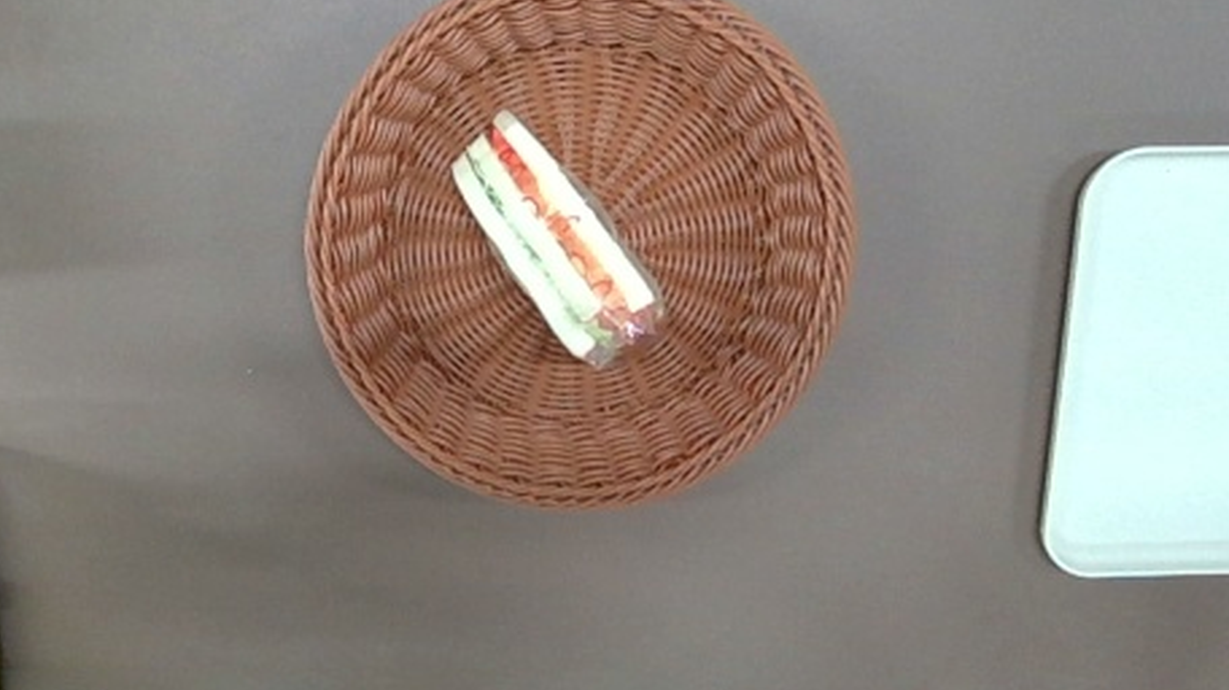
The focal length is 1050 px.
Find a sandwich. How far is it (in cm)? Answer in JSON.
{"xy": [553, 241], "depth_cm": 51.9}
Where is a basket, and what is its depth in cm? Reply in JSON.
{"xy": [443, 394], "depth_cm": 61.4}
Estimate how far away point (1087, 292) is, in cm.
61.8
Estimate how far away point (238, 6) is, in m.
0.584
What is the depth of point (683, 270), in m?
0.604
